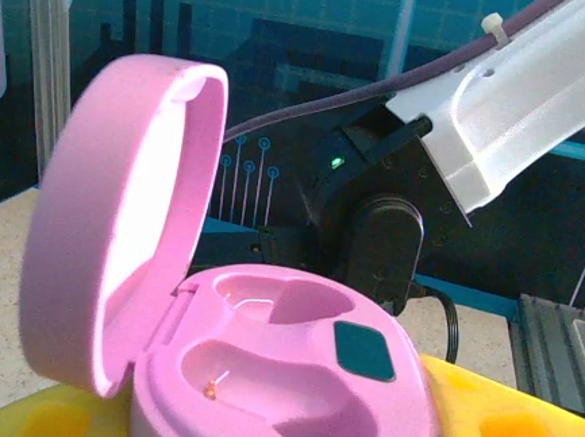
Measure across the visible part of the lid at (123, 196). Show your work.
Physical size ≈ 3.9 cm
Endpoints: (66, 383), (166, 58)
Size in pixels = sqrt((166 - 66)^2 + (383 - 58)^2) = 340 px
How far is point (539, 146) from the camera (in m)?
0.24
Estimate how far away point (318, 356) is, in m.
0.07
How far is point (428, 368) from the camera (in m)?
0.08
